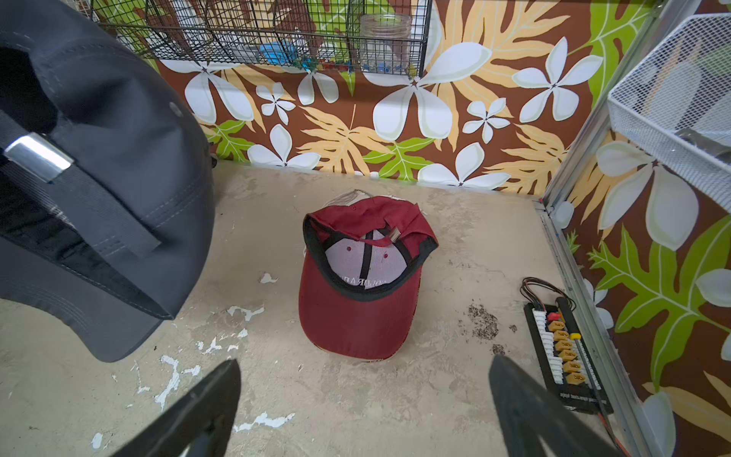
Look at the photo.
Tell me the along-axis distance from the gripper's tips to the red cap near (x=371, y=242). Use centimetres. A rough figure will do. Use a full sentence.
The approach depth from the fingertips to the red cap near (x=371, y=242) is about 31 cm.
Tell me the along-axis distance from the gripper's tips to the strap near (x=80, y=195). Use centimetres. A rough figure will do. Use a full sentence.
The approach depth from the fingertips to the strap near (x=80, y=195) is about 9 cm.
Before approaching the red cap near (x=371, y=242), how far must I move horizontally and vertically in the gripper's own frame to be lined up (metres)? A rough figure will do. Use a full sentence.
The in-plane displacement from the gripper axis to the red cap near (x=371, y=242) amounts to 0.01 m to the right and 0.12 m down.
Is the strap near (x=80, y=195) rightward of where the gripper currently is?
No.
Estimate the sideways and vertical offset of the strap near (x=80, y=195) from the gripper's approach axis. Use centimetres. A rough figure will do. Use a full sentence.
The alignment correction needed for the strap near (x=80, y=195) in the tool frame is 18 cm to the left and 3 cm up.
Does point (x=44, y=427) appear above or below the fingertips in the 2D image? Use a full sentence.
In the 2D image, point (x=44, y=427) is below the fingertips.
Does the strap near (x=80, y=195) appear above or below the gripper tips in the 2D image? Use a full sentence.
The strap near (x=80, y=195) appears above the gripper tips in the 2D image.
